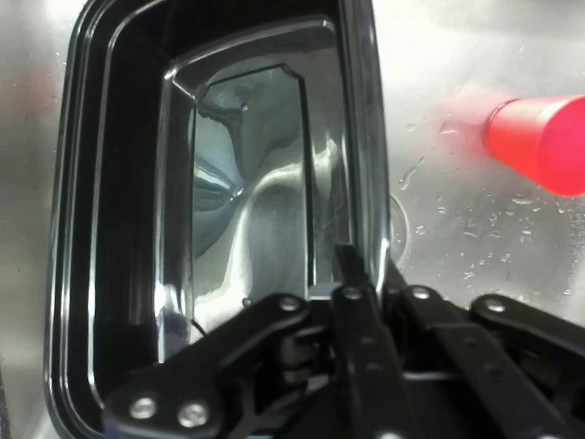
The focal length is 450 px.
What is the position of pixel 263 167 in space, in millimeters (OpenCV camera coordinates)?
(-15, -28, 237)

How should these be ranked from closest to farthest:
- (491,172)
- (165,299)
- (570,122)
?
(165,299), (570,122), (491,172)

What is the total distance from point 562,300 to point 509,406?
471 mm

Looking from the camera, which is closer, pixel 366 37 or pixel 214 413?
pixel 214 413

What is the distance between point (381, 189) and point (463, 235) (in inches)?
12.43

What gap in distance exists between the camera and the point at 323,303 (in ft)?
0.429

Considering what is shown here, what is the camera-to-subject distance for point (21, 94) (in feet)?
0.993

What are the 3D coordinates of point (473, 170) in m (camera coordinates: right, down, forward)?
(0.164, -0.044, 0.409)

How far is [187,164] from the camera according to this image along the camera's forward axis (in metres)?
0.251

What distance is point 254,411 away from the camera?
4.26 inches

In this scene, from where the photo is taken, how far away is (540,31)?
14.73 inches

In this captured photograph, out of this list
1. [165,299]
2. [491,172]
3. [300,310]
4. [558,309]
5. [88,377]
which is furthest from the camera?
[558,309]

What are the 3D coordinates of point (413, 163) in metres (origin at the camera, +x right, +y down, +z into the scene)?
(0.107, -0.049, 0.400)

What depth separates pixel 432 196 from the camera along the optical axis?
1.357 feet

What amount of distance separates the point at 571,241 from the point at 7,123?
0.496 meters

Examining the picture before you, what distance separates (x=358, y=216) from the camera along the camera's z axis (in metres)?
0.150

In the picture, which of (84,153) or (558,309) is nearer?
(84,153)

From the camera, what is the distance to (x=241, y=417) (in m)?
0.099

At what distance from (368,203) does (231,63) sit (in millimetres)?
139

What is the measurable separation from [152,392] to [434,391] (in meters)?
0.056

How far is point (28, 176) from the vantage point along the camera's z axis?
32.2cm

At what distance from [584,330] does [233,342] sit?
0.086 metres

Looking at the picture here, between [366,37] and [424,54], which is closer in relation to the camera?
[366,37]
